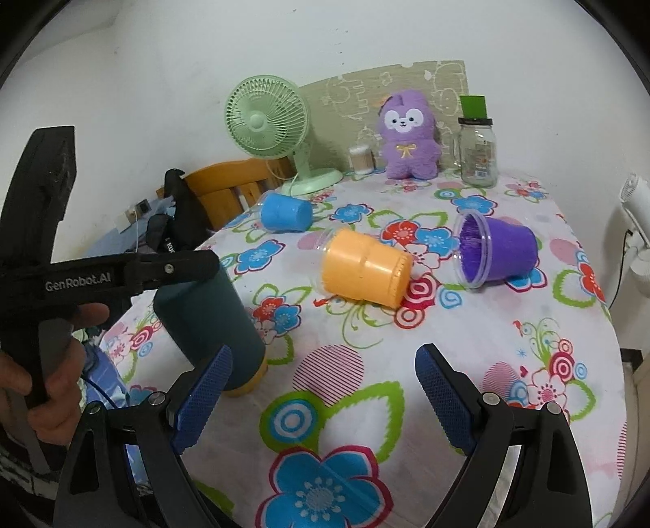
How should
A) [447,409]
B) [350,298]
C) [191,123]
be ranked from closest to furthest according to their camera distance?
[447,409]
[350,298]
[191,123]

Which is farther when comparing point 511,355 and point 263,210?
point 263,210

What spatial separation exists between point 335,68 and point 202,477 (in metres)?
0.804

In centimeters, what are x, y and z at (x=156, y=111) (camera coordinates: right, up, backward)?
(-81.2, 81.0, -80.5)

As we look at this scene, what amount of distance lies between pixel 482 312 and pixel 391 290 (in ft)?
0.303

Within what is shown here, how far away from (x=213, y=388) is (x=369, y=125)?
67.5 cm

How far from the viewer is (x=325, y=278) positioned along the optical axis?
0.757 feet

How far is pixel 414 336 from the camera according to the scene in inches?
7.88

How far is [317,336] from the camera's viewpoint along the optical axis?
0.231 meters

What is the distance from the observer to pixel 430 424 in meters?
0.138

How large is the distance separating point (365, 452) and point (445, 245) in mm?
252

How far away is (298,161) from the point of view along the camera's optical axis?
2.001 ft

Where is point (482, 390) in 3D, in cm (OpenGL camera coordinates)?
(11.5, -8.2, -14.1)

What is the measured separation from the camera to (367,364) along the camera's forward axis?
0.192 metres

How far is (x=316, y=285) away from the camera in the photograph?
0.967 feet

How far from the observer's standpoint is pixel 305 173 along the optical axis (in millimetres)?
628

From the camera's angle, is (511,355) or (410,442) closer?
(410,442)

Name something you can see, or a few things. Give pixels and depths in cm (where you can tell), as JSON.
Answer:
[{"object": "purple plush toy", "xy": [408, 136], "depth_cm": 45.4}, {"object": "floral cloth", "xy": [467, 345], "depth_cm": 17.5}, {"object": "green desk fan", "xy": [268, 130], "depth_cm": 47.6}, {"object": "orange cup", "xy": [364, 268], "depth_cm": 21.2}, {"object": "purple cup", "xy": [498, 252], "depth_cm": 17.7}, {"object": "glass jar", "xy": [477, 150]}]
